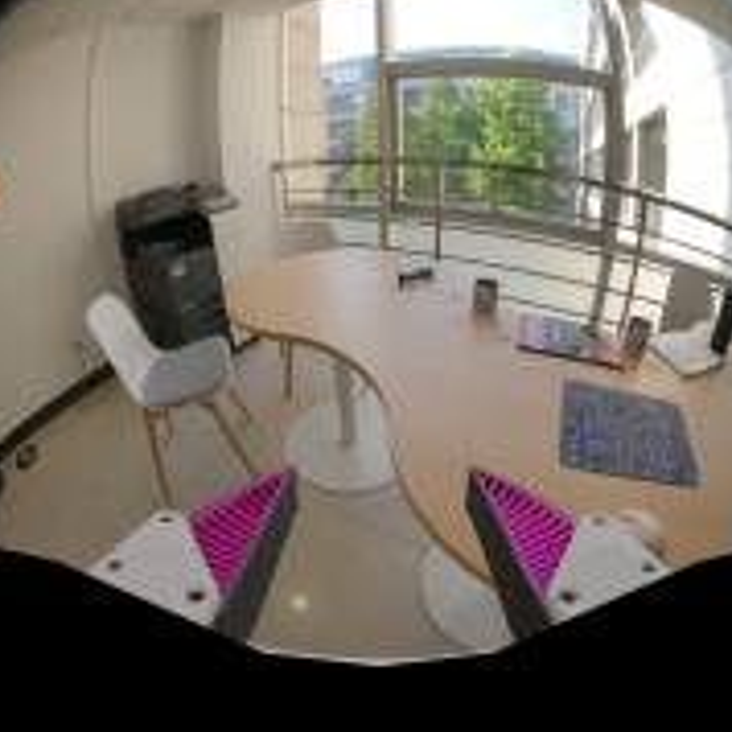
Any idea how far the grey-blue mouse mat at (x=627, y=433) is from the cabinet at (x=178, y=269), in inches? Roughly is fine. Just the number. 78
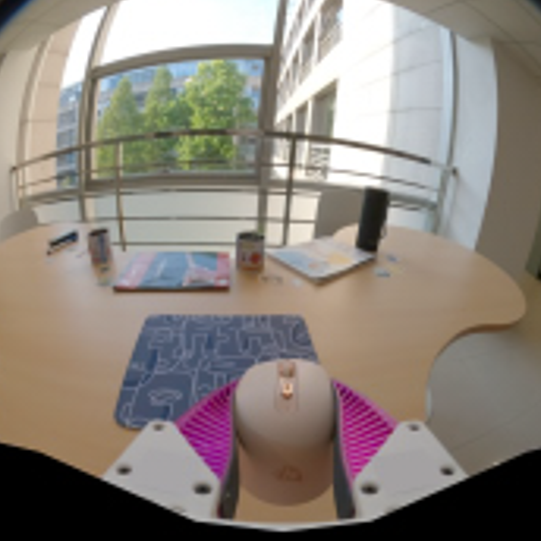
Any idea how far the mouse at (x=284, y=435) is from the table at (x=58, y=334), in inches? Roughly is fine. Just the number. 21
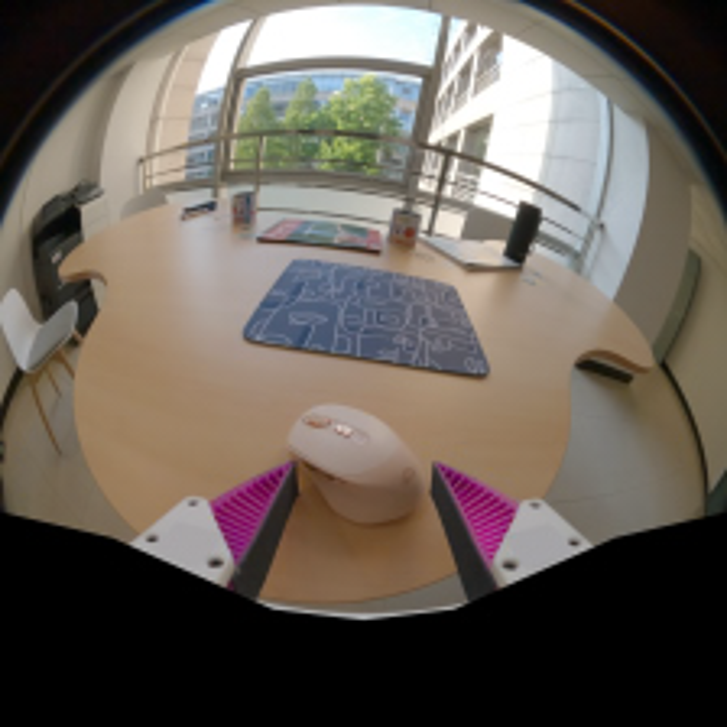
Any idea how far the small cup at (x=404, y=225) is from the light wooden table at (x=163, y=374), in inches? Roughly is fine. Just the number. 23
